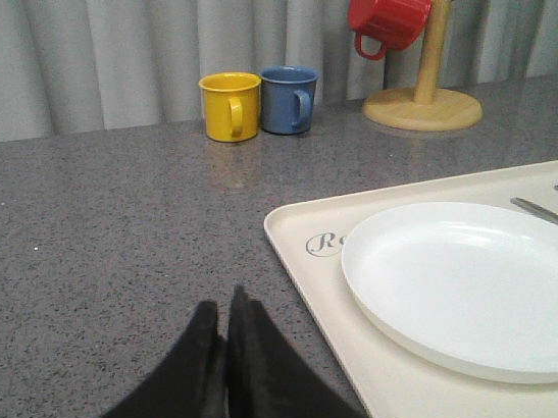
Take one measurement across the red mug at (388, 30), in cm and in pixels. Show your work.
True span ≈ 7.6 cm
Edges: (353, 30), (421, 30)
Apparent span = 421 − 353 = 68 px
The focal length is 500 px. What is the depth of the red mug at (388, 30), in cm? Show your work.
Depth = focal length × true span ÷ apparent span = 500 × 7.6 ÷ 68 = 55.9 cm
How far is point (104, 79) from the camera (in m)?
0.64
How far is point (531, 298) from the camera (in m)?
0.34
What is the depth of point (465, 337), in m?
0.31
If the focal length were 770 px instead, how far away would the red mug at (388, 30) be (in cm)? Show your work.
Depth = focal length × true span ÷ apparent span = 770 × 7.6 ÷ 68 = 86.1 cm
